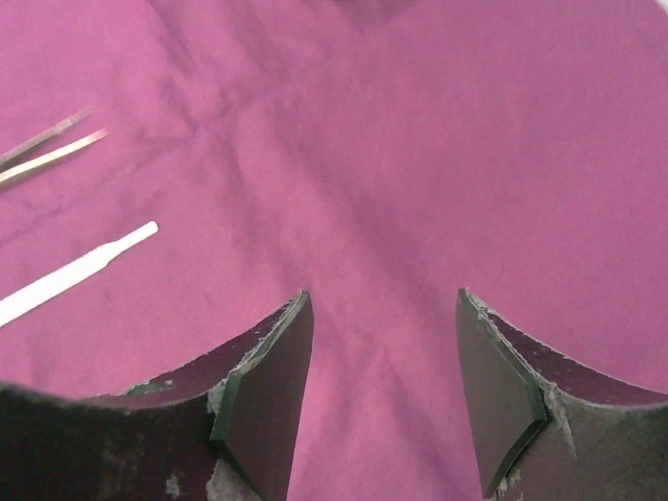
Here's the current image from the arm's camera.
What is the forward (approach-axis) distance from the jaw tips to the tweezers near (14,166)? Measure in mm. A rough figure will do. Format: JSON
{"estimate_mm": 120}
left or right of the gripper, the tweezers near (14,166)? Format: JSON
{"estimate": "left"}
